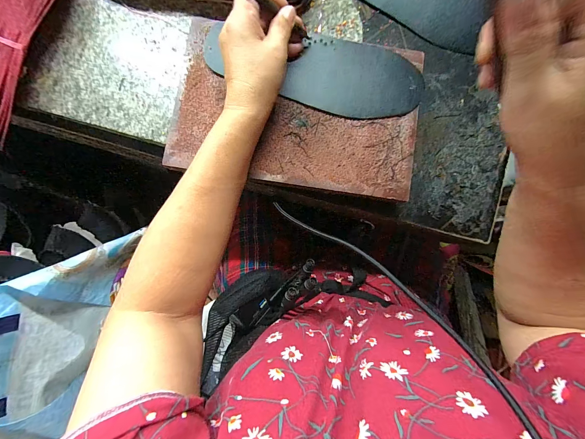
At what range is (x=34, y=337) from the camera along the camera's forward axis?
0.41 metres

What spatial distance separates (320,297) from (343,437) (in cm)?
18.8

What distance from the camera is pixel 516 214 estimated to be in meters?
0.23

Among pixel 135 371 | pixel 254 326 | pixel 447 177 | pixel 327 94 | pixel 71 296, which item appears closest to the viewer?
pixel 135 371

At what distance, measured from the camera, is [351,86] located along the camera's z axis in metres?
0.31

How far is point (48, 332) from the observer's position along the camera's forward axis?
1.393ft

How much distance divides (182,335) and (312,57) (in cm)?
32.1

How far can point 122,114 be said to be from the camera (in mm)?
325

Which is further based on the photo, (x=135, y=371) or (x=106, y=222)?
(x=106, y=222)

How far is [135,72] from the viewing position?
0.33 metres

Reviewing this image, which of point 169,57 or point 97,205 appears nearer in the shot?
point 169,57

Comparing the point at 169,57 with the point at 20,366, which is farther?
the point at 20,366

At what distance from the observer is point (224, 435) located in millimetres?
174

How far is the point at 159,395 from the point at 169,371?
20 millimetres

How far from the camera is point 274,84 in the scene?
0.25 m

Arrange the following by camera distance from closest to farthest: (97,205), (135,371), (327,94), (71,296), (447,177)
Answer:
1. (135,371)
2. (327,94)
3. (447,177)
4. (71,296)
5. (97,205)

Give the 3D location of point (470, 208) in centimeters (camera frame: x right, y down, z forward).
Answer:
(22.7, -1.4, 33.9)

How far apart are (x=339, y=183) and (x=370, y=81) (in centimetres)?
12.4

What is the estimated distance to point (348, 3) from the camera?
342 millimetres

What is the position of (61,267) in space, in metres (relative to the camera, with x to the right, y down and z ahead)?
(-0.346, 0.071, 0.399)

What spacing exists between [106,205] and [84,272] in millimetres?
139

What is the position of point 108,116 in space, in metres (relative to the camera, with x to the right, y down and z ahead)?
(-0.223, -0.126, 0.323)

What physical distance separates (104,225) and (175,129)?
31.5 centimetres
